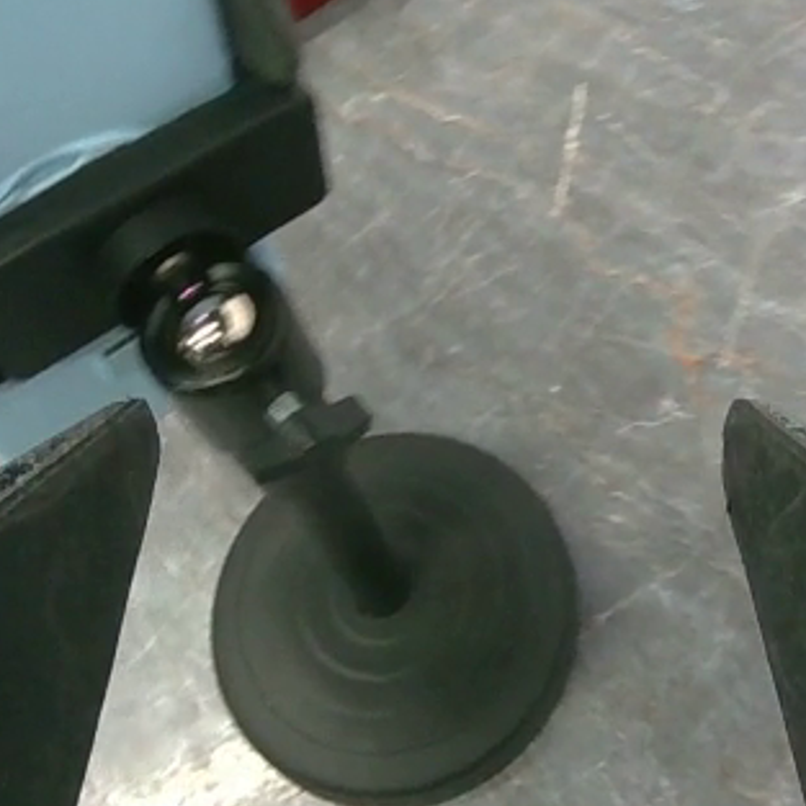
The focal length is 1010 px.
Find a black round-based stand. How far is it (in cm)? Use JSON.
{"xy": [384, 712], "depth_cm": 28.1}
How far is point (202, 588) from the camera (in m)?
0.325
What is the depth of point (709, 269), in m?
0.365
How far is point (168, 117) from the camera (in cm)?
16.9
